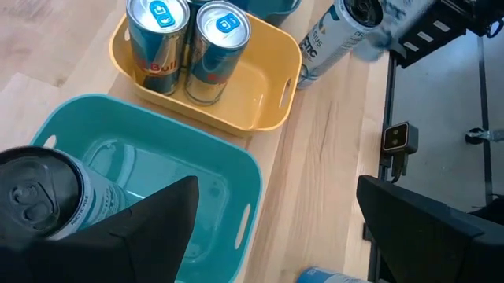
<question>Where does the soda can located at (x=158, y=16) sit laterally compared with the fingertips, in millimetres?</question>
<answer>92 mm to the left.</answer>
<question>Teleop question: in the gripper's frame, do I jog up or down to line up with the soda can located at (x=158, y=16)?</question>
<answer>Up.</answer>
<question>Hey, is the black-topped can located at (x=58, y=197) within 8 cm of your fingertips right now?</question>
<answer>No.</answer>
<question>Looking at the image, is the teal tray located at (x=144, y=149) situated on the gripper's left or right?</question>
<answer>Left.</answer>
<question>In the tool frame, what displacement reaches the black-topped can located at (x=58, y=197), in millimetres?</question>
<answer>119 mm to the left, 21 mm down, 24 mm forward.</answer>
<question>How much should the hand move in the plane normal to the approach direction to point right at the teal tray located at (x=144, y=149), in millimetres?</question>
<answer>143 mm to the left, 56 mm down.</answer>
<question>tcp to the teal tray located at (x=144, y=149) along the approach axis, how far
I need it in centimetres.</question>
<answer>19.0 cm.</answer>
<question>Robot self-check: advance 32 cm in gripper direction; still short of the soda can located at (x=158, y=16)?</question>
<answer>No.</answer>
